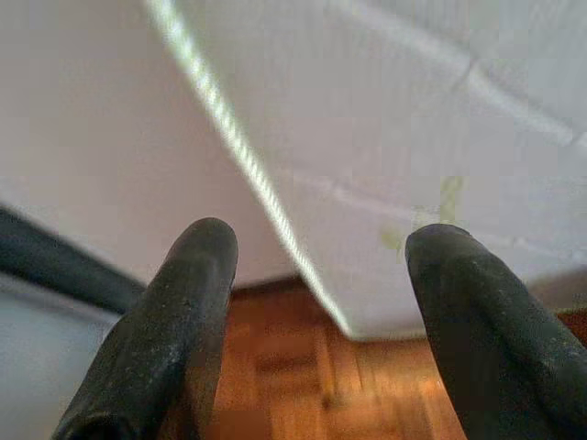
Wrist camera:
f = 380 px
- Taking 300 mm as the threshold, is the spot at (193, 41) beyond it from the camera? True or false?
- false
- Camera-to-spot at (508, 84) range?
- 173 mm
- Checking: how far is the spot at (527, 80) from my camera right now?
- 171 mm
- Which is closer to the camera if you compare the spot at (307, 408) and the spot at (277, 15)?
- the spot at (277, 15)
- Nearer to camera: the spot at (344, 192), or the spot at (303, 73)?
- the spot at (303, 73)
- Estimate the true distance between the spot at (193, 41) and the spot at (307, 408).
- 684 mm
